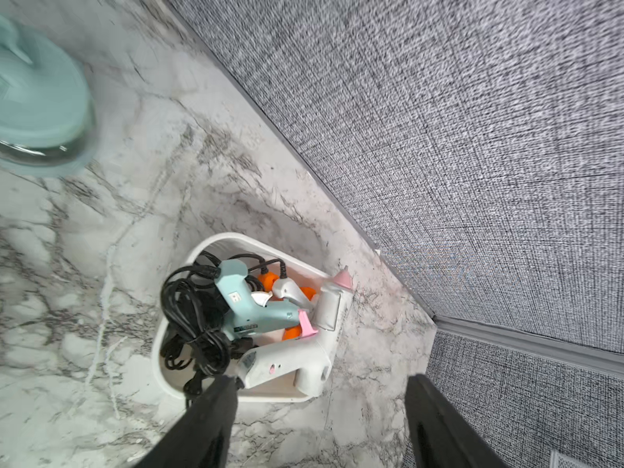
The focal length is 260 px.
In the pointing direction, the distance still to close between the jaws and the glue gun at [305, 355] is 160 mm.
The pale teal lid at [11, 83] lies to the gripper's left.
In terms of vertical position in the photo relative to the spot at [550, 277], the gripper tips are further down.
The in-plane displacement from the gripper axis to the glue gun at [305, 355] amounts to 14 mm to the left and 172 mm down.
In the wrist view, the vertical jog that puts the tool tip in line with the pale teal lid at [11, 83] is 94 mm up.
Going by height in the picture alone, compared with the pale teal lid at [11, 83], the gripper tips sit lower.
